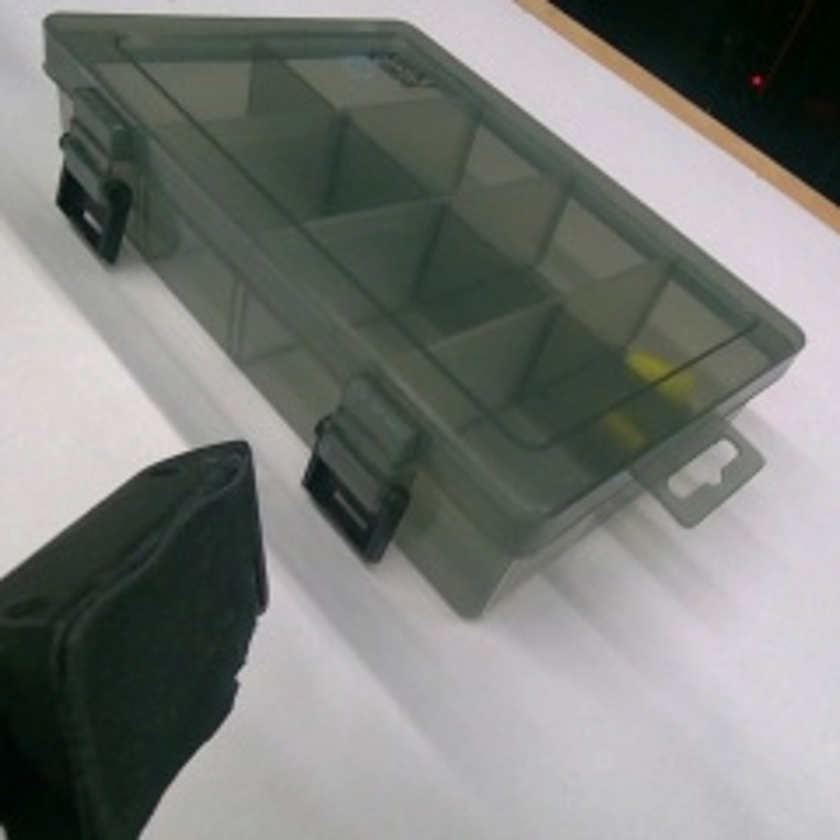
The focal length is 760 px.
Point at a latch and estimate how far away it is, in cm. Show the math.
Location: (92, 197)
Edge pixels: (94, 89), (94, 246)
Span in the image = 246 - 89 = 157 px
Physical span ≈ 4.2 cm
Depth = focal length · physical span / span in the image = 760 · 4.2 / 157 = 20.3 cm
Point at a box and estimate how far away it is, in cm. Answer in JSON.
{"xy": [505, 351], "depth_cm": 19.9}
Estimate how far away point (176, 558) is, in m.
0.069
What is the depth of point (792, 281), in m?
0.366
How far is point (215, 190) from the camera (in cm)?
18.1
